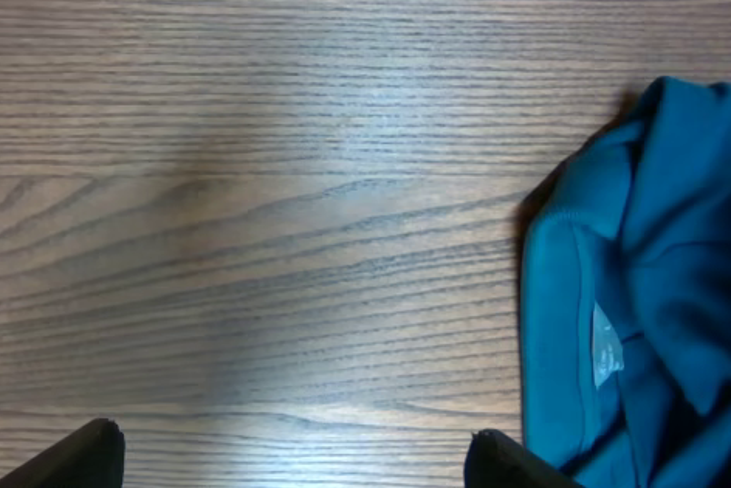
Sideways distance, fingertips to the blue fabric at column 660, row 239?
right 170 millimeters

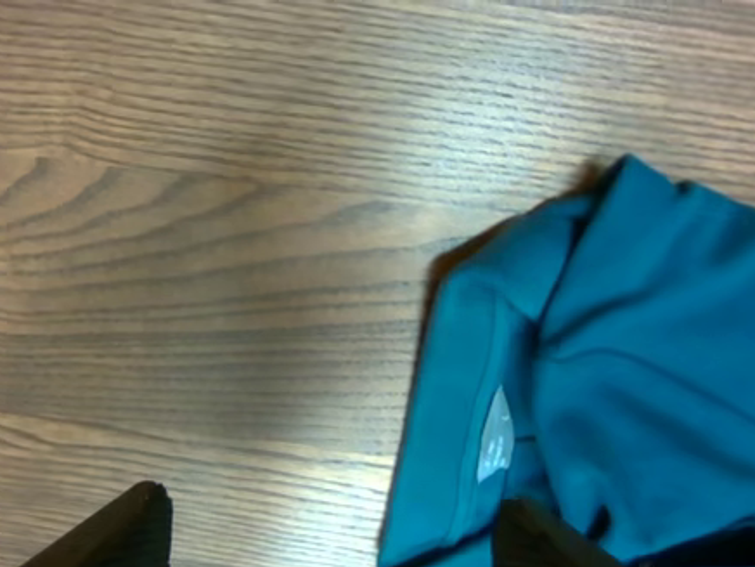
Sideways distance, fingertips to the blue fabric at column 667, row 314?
right 132 millimeters

